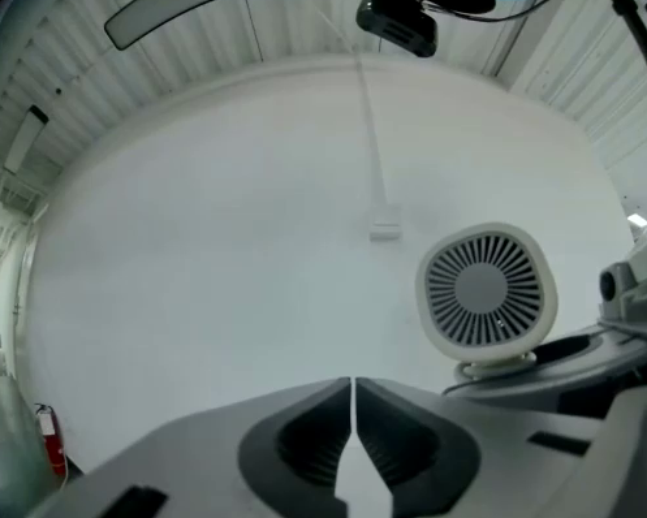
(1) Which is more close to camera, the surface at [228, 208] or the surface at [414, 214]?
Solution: The surface at [414, 214].
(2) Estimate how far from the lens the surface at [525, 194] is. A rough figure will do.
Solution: About 51 cm from the camera.
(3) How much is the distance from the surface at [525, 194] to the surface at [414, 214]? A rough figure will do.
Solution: Around 51 cm.
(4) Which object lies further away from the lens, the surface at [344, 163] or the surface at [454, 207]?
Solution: The surface at [344, 163] lies farther out.
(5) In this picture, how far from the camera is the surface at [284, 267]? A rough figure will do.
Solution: 51 cm.
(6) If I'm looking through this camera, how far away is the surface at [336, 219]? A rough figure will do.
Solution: It's roughly 54 cm from the lens.
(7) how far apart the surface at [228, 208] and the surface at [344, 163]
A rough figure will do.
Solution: ~38 cm
